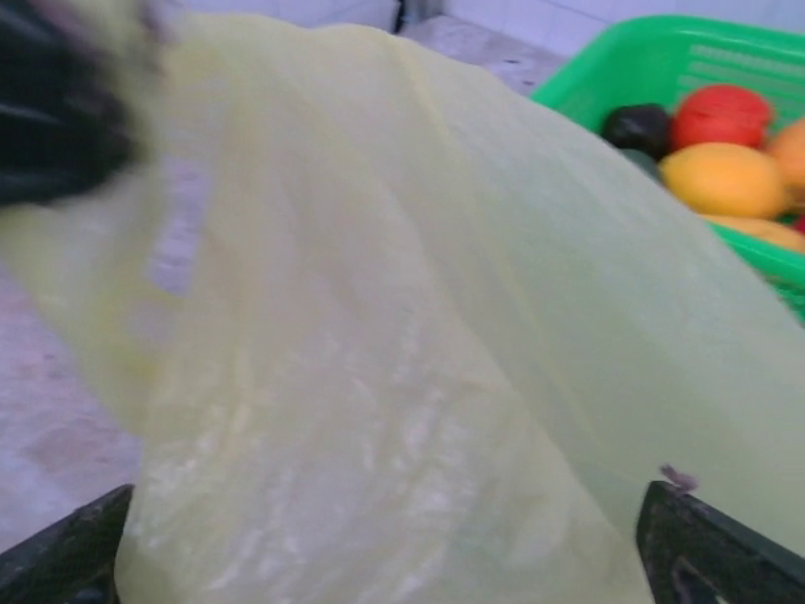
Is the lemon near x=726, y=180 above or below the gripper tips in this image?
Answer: The lemon near x=726, y=180 appears above the gripper tips in the image.
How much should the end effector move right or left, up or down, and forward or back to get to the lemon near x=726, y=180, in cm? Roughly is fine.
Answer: In gripper coordinates, the offset from the fingertips to the lemon near x=726, y=180 is 24 cm to the right, 0 cm up and 30 cm forward.
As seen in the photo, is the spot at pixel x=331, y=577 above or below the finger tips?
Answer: The spot at pixel x=331, y=577 appears below the finger tips in the photo.
